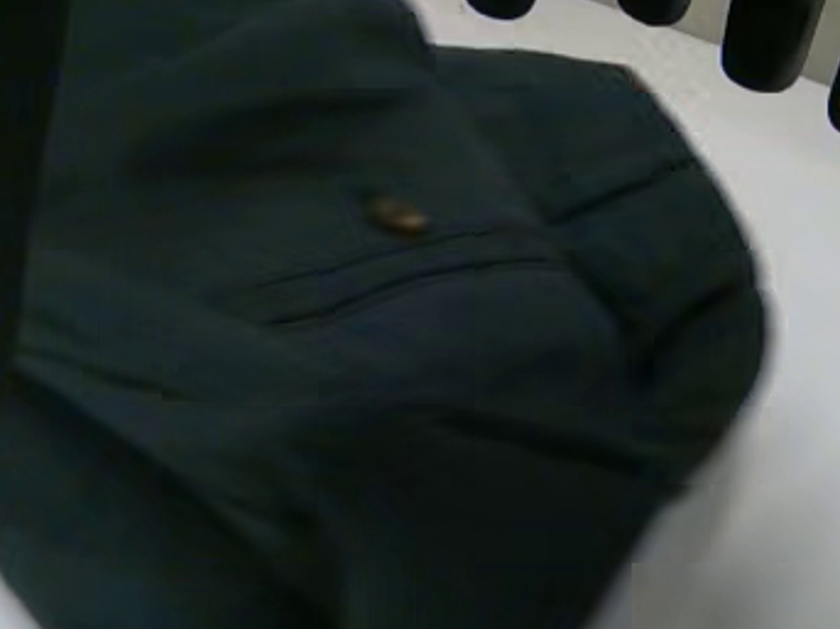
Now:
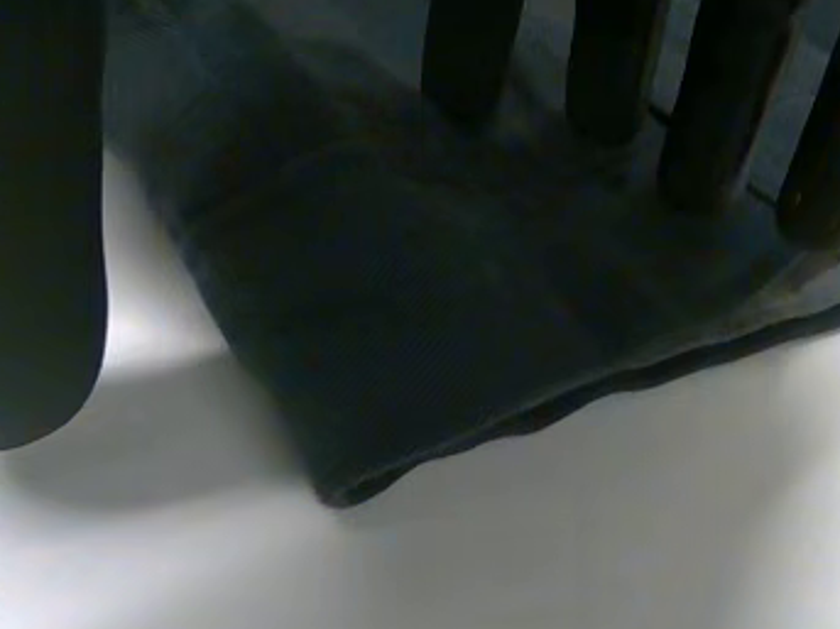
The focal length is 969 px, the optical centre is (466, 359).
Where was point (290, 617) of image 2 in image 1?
out of view
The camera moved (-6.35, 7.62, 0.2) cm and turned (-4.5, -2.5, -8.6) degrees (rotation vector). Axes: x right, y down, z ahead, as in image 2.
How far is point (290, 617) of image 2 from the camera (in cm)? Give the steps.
In image 1: out of view, so can't triangulate
Depth: about 19.1 cm
